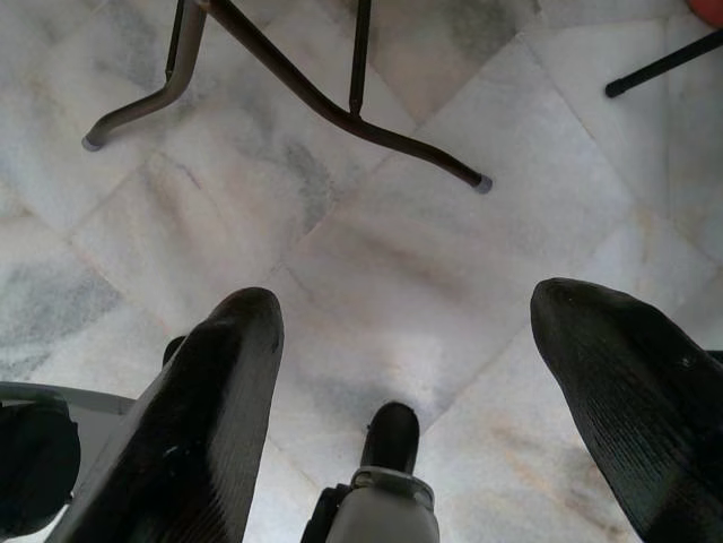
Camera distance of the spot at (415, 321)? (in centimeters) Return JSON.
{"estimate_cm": 65.9}

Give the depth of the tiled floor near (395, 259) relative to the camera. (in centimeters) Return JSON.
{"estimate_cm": 67.5}

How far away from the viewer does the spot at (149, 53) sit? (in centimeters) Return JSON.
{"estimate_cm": 75.9}

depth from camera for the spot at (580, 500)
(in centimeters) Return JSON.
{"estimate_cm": 61.3}

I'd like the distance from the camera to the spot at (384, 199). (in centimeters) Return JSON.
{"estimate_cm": 69.1}

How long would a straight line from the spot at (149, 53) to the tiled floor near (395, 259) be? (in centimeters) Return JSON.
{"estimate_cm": 54.2}

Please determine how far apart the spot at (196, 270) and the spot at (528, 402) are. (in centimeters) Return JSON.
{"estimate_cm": 51.7}

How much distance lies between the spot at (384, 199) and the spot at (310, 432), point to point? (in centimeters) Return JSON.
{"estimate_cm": 35.4}

